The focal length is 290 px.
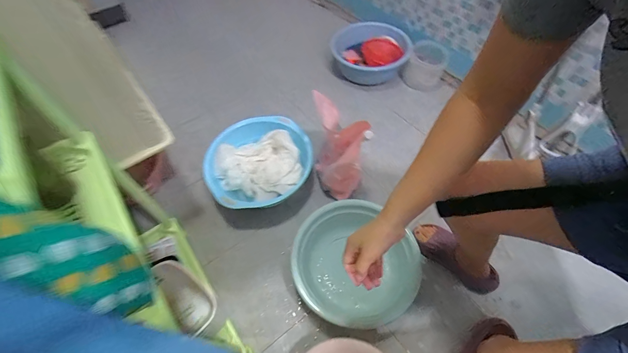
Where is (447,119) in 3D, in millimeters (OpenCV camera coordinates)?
(183, -78, 404)

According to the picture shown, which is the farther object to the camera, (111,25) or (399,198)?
(111,25)

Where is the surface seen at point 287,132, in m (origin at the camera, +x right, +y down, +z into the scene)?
(-0.094, -0.157, 1.062)

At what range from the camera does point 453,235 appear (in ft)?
2.830

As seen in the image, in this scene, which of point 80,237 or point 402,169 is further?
point 402,169

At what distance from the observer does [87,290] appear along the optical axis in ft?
0.585

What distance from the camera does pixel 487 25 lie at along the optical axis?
1.054m

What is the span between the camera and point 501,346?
44.1cm

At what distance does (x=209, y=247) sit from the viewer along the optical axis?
0.926 m

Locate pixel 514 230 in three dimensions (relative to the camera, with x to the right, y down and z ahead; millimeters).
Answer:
(572, 156, 841)

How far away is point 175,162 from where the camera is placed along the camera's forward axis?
3.528 feet

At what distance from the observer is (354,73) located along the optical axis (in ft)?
4.554

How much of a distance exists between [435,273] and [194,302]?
67.4cm

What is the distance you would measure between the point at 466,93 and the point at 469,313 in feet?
2.236

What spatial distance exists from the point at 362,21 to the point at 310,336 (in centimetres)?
133.9

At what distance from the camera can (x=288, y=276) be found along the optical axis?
89.7 centimetres

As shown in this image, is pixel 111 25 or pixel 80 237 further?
pixel 111 25

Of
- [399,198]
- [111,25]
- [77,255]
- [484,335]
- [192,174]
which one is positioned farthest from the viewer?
[111,25]

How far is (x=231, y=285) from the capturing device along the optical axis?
86.3 cm

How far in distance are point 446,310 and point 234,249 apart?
646 mm

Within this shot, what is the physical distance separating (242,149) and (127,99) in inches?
17.07

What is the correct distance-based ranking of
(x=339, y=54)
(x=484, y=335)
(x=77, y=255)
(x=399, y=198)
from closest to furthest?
(x=77, y=255)
(x=399, y=198)
(x=484, y=335)
(x=339, y=54)

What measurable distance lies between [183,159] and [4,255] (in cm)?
101.3
